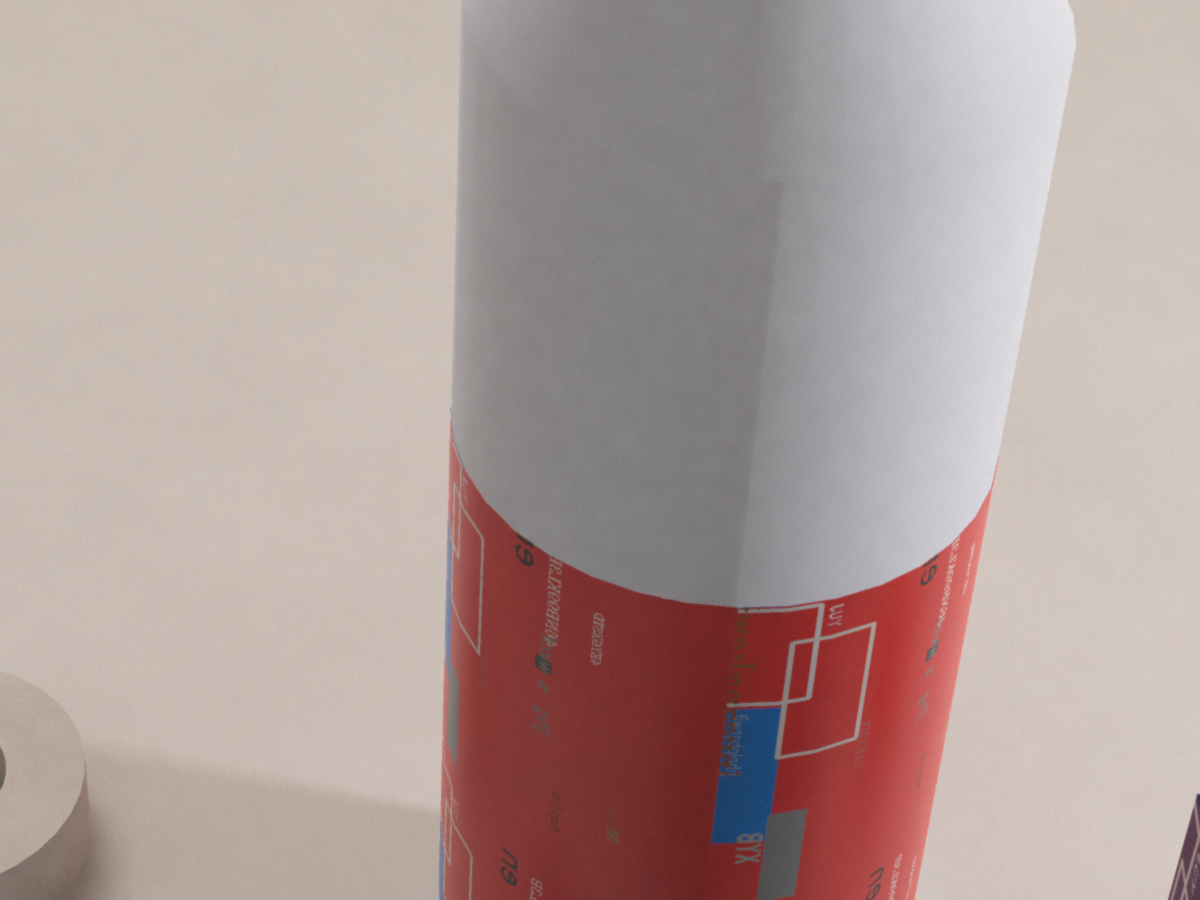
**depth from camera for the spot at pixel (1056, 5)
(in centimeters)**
The camera is 40.1 cm from the spot at pixel (1056, 5).

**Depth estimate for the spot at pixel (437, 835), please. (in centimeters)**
It's about 59.6 cm away.

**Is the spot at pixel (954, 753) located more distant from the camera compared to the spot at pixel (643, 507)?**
Yes.

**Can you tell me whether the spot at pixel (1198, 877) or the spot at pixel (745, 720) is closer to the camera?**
The spot at pixel (1198, 877) is closer.

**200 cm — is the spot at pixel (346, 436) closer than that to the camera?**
Yes.

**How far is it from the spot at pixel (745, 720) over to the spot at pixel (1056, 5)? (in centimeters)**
Just about 12.0 cm.

